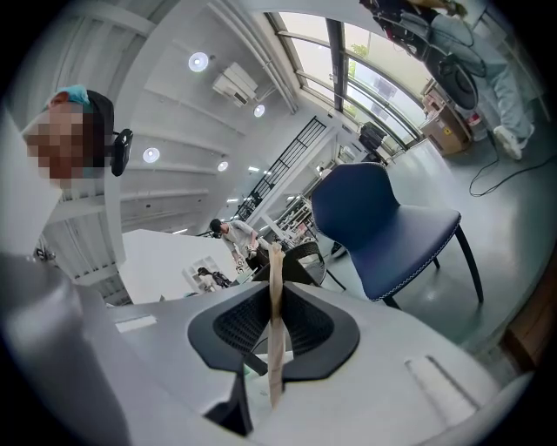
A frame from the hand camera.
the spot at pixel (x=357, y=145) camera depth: 14 feet
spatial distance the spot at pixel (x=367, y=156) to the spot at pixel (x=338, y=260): 15 feet
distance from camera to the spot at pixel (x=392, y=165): 10 feet
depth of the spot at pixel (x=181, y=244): 12 feet
